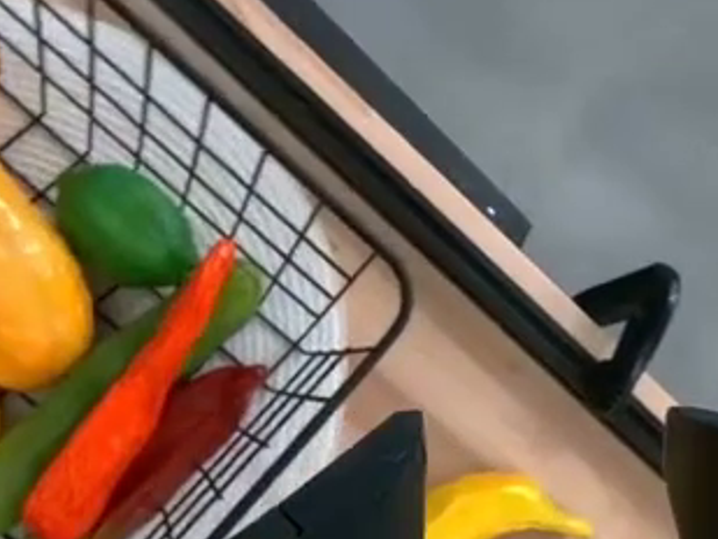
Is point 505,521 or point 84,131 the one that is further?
point 84,131

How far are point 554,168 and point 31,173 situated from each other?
1.198 metres

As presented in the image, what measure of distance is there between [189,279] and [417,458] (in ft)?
0.925

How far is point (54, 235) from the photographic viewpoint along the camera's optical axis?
1.196ft

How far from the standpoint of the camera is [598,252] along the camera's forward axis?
1.440 m

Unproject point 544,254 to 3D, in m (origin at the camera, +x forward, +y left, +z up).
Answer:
(1.419, -0.359, 0.029)

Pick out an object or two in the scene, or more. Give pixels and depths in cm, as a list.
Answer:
- carrot (140, 396): 34.6 cm

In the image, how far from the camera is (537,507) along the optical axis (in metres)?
0.390

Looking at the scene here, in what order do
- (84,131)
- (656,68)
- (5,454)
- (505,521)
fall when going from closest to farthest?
1. (5,454)
2. (505,521)
3. (84,131)
4. (656,68)

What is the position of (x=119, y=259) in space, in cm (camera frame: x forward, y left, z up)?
(36.7, 10.7, 0.4)

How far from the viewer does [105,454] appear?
33.3 cm

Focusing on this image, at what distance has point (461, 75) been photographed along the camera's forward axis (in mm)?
1478

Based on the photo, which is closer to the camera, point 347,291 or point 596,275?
point 347,291

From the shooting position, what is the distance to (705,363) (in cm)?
141.7

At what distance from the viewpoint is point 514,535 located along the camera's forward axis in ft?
1.356

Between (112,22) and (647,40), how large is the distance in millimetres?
1403

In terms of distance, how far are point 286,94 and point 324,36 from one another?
53.1 centimetres

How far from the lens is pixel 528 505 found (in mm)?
388
